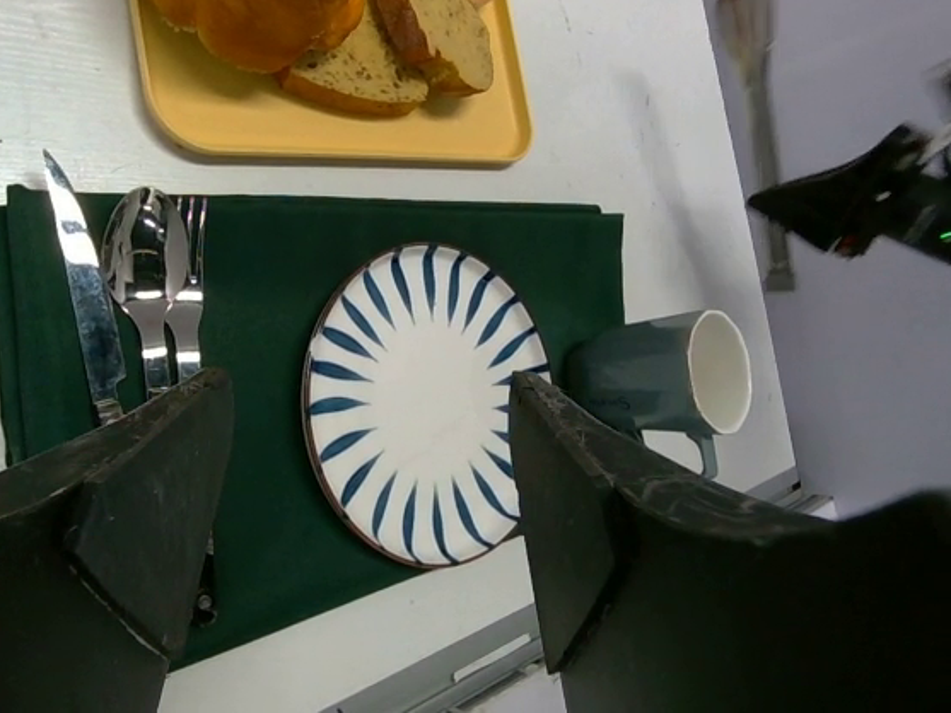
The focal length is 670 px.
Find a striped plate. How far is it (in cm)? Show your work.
Pixel: (422, 398)
Edge pixels: (387, 554), (452, 247)
Size in pixels = √((452 - 387)² + (554 - 247)²) = 314 px
True size ≈ 19.9 cm
Depth = focal length × true size / size in pixels = 670 × 19.9 / 314 = 42.5 cm
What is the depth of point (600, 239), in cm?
54.3
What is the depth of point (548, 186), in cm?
55.7
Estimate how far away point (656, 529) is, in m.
0.07
